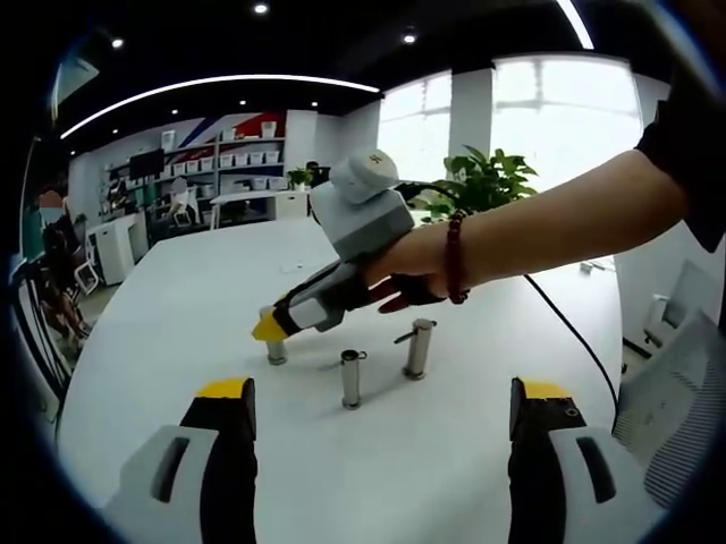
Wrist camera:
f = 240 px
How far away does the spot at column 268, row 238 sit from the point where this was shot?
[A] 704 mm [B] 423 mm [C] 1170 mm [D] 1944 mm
A
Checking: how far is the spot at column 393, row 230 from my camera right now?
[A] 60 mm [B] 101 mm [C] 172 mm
C
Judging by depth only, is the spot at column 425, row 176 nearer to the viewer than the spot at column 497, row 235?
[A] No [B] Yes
A
